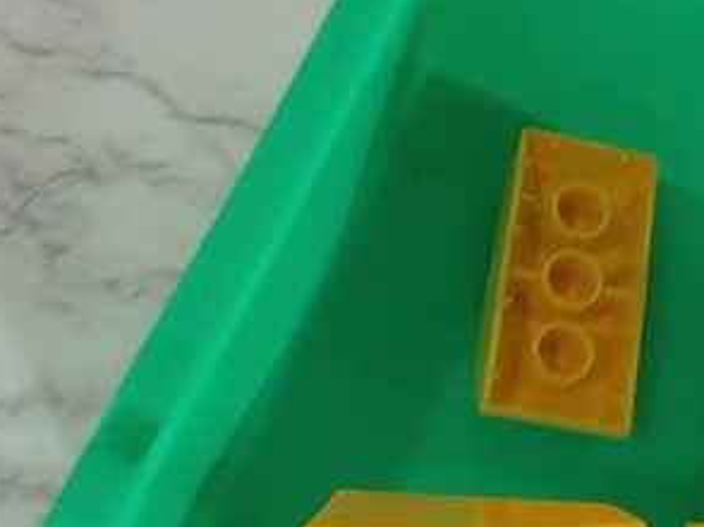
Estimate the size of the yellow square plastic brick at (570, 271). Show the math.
True size ≈ 6.3 cm
Opposite edges: (554, 424), (584, 140)
Size in pixels = sqrt((584 - 554)^2 + (424 - 140)^2) = 286 px
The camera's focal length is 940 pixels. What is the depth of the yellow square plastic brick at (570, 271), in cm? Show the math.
Depth = focal length * true size / size in pixels = 940 * 6.3 / 286 = 20.7 cm
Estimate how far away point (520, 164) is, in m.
0.205
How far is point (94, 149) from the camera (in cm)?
21.4
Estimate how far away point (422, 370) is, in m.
0.213
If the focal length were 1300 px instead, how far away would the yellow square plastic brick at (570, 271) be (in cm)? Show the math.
Depth = focal length * true size / size in pixels = 1300 * 6.3 / 286 = 28.6 cm
